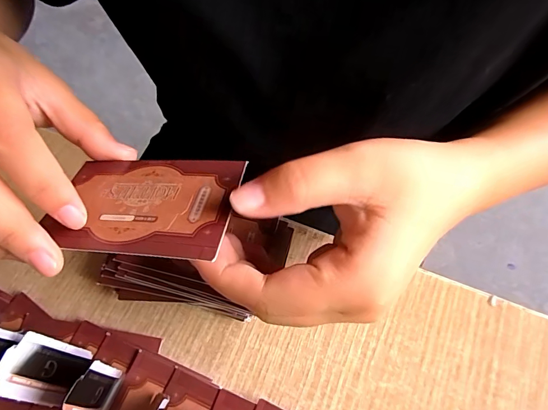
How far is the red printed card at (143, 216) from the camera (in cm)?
15.7
